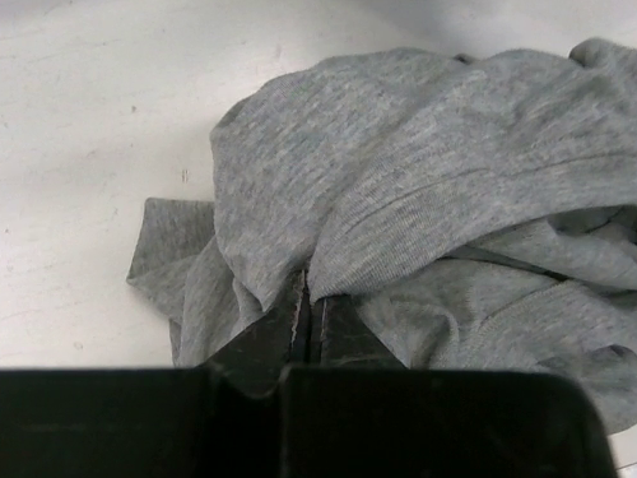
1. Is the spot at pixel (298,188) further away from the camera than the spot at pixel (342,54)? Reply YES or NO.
NO.
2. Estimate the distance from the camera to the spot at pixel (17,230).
~10.2 in.
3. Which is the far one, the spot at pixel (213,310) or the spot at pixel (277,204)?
The spot at pixel (213,310).
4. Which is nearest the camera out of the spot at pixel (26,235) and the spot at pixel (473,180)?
The spot at pixel (473,180).
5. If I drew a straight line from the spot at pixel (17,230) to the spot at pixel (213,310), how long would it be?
~5.3 in.
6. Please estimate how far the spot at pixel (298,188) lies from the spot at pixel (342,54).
~6.0 in.
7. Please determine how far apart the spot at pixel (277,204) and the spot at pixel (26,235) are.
~7.0 in.
